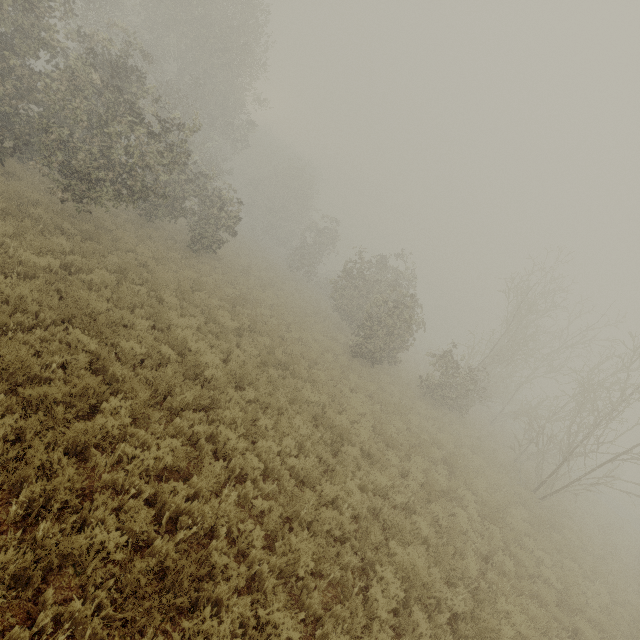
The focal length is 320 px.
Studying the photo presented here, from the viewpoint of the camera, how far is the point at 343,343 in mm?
20594

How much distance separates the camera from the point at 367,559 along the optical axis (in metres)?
5.97

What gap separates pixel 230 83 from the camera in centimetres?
2656

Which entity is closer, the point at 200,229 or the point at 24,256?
the point at 24,256

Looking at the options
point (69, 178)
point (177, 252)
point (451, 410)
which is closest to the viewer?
point (69, 178)

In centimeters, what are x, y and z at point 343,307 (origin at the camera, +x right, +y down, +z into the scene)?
(166, -89, 2266)

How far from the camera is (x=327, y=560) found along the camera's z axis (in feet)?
17.3

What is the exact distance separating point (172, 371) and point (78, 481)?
3.01 m

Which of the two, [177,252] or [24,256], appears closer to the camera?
[24,256]

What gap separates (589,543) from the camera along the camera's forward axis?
1334 cm

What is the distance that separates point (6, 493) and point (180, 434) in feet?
8.07

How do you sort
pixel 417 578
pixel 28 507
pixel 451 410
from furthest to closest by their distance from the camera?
pixel 451 410
pixel 417 578
pixel 28 507

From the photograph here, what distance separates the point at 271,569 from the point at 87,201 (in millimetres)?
12771

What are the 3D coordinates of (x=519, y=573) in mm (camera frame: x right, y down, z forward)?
(5216, 6628, 8367)

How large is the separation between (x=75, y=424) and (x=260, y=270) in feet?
70.1

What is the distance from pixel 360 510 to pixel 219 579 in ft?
12.4

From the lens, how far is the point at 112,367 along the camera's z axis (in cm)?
622

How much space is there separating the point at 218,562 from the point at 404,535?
4.39m

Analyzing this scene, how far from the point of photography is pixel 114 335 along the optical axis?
695 cm

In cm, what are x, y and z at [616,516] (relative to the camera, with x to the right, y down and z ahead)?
(2043, 1354, 2205)

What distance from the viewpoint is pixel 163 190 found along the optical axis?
17266mm

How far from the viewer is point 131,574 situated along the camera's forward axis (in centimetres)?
361

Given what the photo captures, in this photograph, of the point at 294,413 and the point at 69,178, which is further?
the point at 69,178
